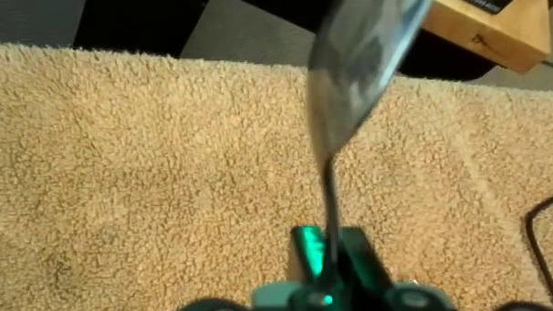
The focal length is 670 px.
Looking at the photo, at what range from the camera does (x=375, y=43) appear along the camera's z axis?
133mm

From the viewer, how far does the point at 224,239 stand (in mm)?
317

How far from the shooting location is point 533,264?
0.399m

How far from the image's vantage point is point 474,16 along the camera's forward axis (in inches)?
21.25

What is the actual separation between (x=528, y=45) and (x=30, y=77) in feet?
1.305

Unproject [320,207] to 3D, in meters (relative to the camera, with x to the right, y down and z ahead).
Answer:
(0.022, 0.027, 0.351)

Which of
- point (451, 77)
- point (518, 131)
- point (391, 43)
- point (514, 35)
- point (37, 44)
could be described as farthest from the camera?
point (37, 44)

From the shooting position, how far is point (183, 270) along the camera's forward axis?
0.301 meters

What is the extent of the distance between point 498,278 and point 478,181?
0.195 ft

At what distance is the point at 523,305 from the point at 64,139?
22.8 cm

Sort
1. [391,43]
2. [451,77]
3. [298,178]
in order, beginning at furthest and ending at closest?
[451,77] → [298,178] → [391,43]

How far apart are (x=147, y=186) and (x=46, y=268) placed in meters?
0.063

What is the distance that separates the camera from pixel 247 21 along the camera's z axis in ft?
4.612

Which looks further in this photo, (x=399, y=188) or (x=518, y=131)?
(x=518, y=131)

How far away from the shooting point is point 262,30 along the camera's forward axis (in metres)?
1.411

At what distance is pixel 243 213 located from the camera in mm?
328

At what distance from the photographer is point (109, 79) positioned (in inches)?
12.90

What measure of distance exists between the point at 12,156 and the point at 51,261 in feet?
0.168

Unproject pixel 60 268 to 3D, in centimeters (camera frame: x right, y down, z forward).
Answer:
(-9.2, 4.8, 27.5)

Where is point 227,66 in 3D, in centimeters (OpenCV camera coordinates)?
(-2.7, -4.8, 36.6)

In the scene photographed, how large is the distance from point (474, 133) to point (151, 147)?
0.210 metres

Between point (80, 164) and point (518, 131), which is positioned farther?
point (518, 131)

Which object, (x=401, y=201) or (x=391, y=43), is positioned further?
(x=401, y=201)
